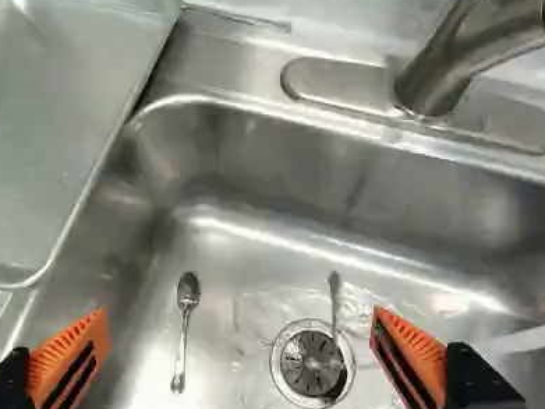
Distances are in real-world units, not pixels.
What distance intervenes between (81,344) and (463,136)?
33.5 centimetres

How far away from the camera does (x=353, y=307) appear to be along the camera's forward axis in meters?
0.454

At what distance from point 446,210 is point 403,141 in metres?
0.105

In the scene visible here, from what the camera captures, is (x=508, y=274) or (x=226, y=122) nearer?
(x=226, y=122)

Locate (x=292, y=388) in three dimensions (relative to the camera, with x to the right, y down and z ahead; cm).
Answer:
(2.5, 24.3, 41.8)

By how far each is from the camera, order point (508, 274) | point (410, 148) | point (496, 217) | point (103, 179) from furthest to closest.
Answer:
point (508, 274) → point (496, 217) → point (410, 148) → point (103, 179)

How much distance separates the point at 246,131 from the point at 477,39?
0.634 feet

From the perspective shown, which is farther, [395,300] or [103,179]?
[395,300]

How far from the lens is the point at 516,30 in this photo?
0.209 m

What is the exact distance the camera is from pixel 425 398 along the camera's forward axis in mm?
127

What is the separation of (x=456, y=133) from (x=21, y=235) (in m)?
0.382

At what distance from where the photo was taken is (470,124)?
0.323 meters

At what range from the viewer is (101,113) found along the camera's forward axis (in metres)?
0.300

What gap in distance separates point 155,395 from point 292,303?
0.215 meters

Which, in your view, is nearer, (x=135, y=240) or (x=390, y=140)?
(x=390, y=140)

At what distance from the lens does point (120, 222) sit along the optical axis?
1.045 ft

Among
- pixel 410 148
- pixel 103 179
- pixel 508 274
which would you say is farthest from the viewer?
pixel 508 274

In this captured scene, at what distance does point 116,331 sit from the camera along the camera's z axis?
37.1 cm

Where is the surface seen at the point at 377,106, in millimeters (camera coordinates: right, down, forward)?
(93, -87, 324)

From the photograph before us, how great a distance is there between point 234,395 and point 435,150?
0.363 meters

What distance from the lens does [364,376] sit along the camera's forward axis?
0.427m

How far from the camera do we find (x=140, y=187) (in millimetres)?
339

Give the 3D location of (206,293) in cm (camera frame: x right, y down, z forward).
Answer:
(-9.2, 12.5, 44.3)
